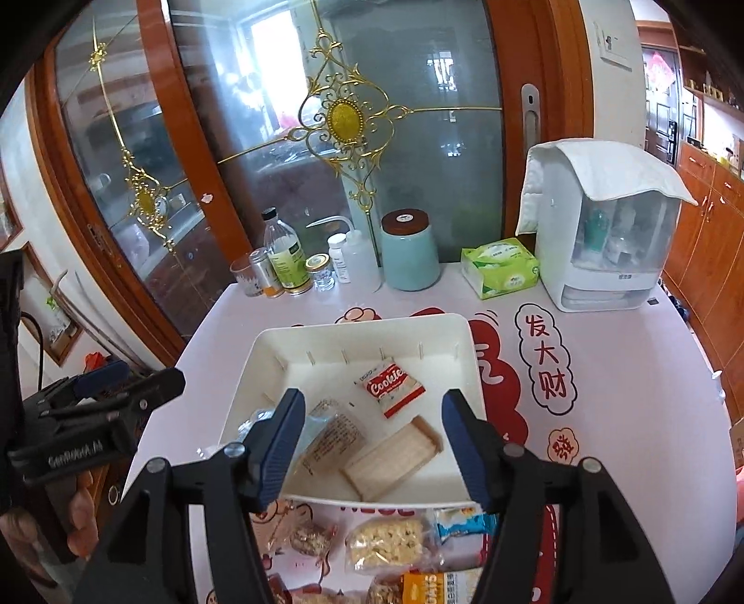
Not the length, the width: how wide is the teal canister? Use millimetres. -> 102 millimeters
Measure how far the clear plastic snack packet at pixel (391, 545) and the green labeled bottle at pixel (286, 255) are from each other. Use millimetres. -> 526 millimeters
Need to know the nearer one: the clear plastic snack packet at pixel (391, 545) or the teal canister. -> the clear plastic snack packet
